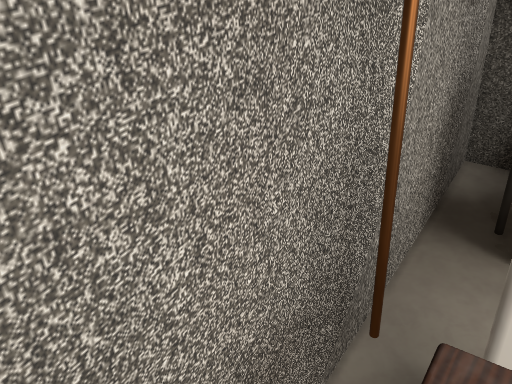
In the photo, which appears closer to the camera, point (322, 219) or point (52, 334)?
point (52, 334)

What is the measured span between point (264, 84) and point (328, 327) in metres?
1.368

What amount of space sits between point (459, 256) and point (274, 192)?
7.304 feet

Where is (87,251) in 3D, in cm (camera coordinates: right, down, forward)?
(-30.9, 10.9, 87.4)

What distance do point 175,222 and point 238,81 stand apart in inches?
14.27

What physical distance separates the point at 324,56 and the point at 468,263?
221.0cm

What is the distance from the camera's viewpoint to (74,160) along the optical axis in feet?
2.621

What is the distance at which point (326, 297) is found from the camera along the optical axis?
81.42 inches

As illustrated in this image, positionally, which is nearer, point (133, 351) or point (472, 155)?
point (133, 351)

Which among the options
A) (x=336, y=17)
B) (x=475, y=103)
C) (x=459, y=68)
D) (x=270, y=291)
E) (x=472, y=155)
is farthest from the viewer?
(x=472, y=155)

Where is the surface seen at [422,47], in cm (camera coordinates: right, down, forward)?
(80.2, -69.6, 229.6)

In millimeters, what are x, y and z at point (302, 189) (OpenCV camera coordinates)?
(154, -8, 1578)

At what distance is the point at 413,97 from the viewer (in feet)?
7.837

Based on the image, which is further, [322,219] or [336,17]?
[322,219]

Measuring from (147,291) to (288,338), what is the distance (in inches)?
36.20

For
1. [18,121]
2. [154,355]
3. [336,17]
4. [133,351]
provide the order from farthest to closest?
[336,17] → [154,355] → [133,351] → [18,121]

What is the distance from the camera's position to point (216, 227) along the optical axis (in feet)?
3.967

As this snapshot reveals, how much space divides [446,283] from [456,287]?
2.42 inches

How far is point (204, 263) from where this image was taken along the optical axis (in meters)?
1.206

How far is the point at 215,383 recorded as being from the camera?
1.422 m

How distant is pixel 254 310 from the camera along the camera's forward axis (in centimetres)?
151.3

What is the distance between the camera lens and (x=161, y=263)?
106.2 centimetres

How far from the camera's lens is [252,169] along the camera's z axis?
1282 mm
